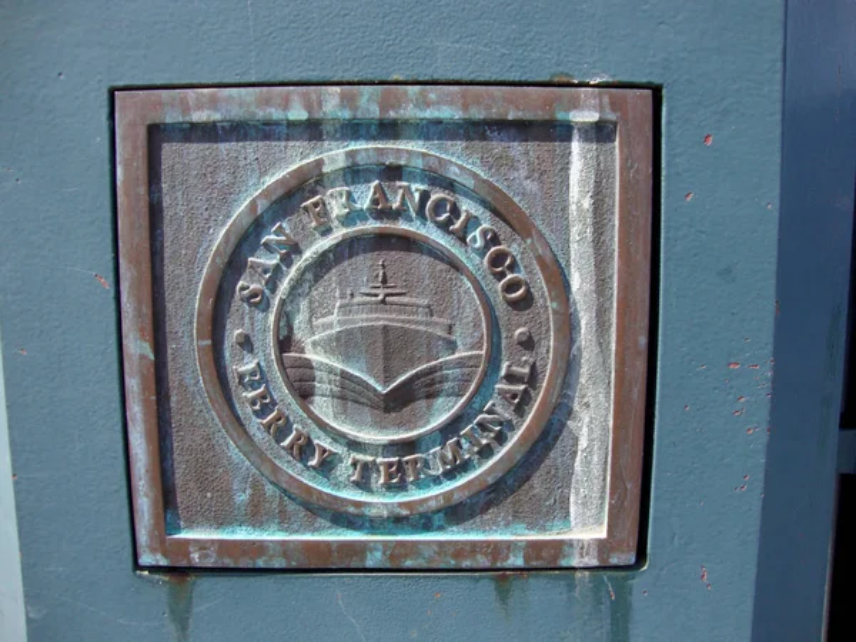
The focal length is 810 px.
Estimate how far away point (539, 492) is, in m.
0.40
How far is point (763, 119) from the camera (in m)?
0.37
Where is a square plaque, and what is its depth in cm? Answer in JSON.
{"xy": [385, 325], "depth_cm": 38.8}
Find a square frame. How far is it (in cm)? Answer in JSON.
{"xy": [388, 107], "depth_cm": 37.5}
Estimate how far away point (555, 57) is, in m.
0.37
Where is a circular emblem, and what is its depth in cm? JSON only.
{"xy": [381, 333], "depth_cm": 38.8}
